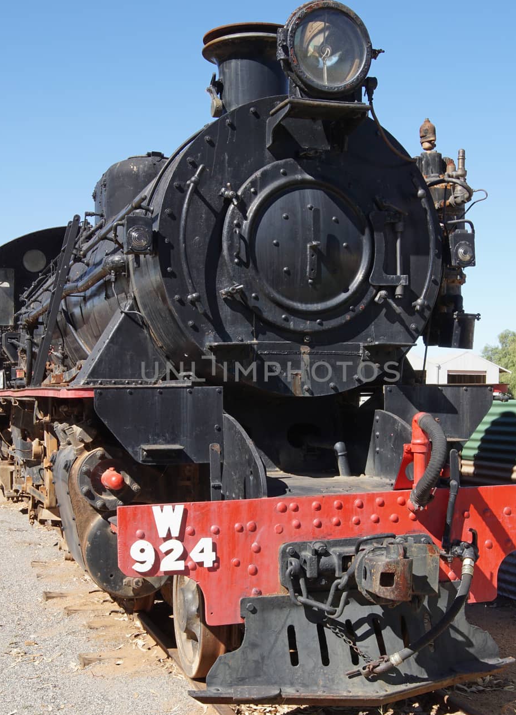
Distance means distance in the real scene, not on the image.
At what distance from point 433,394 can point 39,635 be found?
307 centimetres

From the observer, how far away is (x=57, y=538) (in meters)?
8.79

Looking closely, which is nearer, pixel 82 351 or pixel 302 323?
pixel 302 323

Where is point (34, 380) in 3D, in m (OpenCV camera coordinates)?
(-2.08, 0.22, 7.56)

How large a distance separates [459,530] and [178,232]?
2.17 m

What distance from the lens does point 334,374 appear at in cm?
467

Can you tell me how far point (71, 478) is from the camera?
4.68m

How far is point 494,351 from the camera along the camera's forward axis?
67015 mm

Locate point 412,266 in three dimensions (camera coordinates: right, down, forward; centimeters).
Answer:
(94, -55, 491)

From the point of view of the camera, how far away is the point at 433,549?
3.87 metres

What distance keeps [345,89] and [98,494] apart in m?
2.65

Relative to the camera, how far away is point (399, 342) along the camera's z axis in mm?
4819

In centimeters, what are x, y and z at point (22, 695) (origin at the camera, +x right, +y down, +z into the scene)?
(-126, 180, 431)

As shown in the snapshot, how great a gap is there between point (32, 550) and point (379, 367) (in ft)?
16.3

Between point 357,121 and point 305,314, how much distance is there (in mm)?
1169

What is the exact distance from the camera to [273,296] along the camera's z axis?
14.9 ft

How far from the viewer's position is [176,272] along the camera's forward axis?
4419 millimetres

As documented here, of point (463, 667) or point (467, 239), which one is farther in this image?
point (467, 239)

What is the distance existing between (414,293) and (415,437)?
1.14 metres

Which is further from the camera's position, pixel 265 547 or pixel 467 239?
pixel 467 239

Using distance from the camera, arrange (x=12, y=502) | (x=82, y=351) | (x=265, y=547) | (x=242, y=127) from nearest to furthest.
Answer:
(x=265, y=547), (x=242, y=127), (x=82, y=351), (x=12, y=502)

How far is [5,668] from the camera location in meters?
4.77

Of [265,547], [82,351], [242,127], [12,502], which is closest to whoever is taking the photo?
[265,547]
